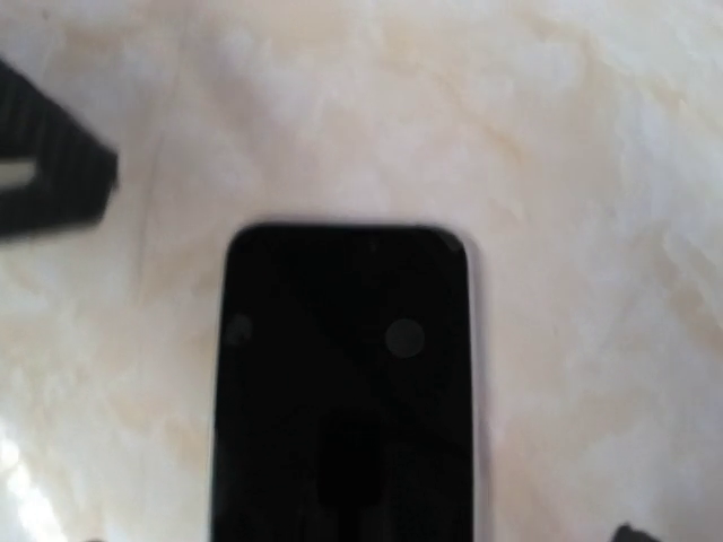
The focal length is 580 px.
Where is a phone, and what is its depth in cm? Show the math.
Location: (345, 443)
Opposite edges: (217, 382), (471, 382)
Apparent span = 471 - 217 = 254 px
Real span ≈ 7.0 cm
Depth = focal length * real span / apparent span = 580 * 7.0 / 254 = 16.0 cm
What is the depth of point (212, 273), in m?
0.170
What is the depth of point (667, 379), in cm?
16.5
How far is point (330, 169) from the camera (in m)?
0.182
